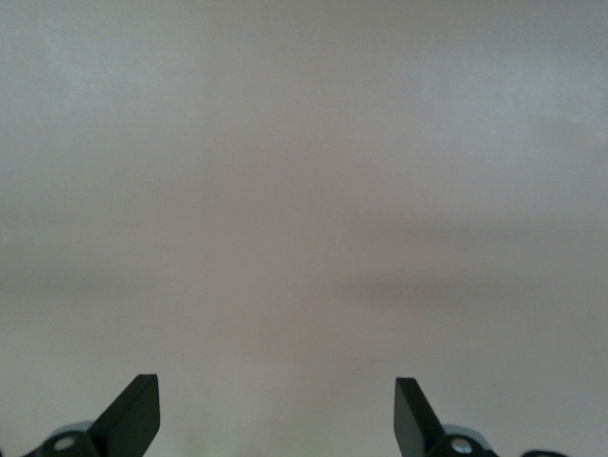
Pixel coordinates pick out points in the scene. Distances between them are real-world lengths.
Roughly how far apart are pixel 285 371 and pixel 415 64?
0.493m

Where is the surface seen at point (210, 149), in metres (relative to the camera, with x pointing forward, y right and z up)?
(0.553, -0.128, 0.108)

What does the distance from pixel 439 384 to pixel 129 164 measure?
1.933 ft

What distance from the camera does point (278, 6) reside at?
0.518 meters

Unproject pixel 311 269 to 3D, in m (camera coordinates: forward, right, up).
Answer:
(0.600, 0.011, -0.061)

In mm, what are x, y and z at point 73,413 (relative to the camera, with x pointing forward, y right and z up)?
(638, -372, -299)

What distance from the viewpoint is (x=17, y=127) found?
0.535 meters

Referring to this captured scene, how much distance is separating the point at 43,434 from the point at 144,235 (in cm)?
38.6

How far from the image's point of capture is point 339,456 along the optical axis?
2.242ft

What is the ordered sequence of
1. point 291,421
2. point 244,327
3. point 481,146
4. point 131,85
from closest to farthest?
point 131,85 < point 481,146 < point 244,327 < point 291,421

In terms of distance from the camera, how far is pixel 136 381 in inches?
6.04

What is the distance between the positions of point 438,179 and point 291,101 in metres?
0.235

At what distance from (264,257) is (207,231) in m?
0.090

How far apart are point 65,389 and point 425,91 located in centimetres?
70.5

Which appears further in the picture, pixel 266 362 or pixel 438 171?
pixel 266 362

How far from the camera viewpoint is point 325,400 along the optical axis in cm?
65.5

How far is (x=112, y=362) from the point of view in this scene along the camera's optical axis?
621 mm

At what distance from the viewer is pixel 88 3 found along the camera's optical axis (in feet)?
1.661

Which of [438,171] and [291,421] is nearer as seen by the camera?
[438,171]

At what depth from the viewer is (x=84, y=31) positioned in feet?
1.683

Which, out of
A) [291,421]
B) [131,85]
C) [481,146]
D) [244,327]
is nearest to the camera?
[131,85]

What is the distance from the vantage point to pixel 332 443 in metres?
0.677

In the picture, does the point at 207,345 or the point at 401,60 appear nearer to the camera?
the point at 401,60
